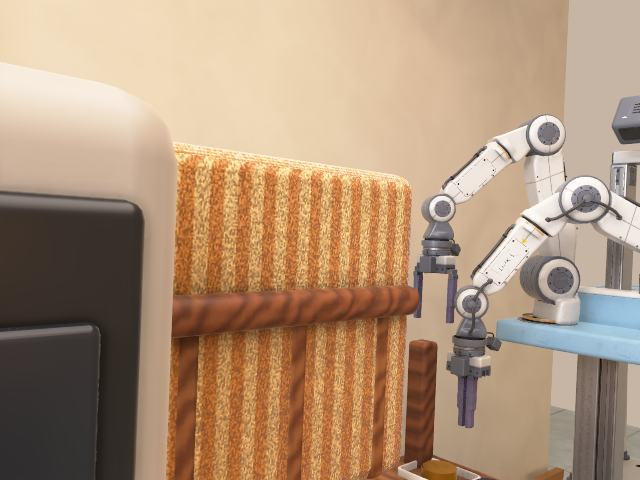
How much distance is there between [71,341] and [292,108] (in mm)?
1543

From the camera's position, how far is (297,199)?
842 mm

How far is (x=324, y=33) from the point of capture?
1.91m

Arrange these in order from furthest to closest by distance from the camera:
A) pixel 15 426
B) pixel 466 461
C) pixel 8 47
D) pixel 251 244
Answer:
1. pixel 466 461
2. pixel 8 47
3. pixel 251 244
4. pixel 15 426

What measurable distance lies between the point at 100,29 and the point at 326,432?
1.09 metres

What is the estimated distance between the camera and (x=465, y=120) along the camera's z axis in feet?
8.04

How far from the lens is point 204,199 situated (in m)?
0.74

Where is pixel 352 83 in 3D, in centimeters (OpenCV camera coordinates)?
(11.0, -52.9, 199.9)

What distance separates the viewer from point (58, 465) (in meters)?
0.35

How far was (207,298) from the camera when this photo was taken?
0.72 m

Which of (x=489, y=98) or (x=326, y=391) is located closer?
(x=326, y=391)

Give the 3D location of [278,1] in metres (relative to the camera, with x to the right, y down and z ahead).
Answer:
(-0.125, -0.716, 1.776)

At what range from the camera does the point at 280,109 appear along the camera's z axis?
70.69 inches

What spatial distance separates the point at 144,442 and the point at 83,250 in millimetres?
152

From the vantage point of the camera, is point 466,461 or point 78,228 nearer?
point 78,228

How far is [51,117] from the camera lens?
37.6cm

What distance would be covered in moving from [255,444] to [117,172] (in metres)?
0.52

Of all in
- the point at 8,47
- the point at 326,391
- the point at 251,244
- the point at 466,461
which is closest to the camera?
the point at 251,244

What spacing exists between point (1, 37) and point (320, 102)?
3.059 feet

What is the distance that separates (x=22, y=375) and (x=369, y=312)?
0.62 meters

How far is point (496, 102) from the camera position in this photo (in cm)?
260.4

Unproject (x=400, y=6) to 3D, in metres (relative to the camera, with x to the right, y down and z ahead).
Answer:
(0.293, -0.849, 2.150)

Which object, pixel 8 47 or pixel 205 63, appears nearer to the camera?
pixel 8 47
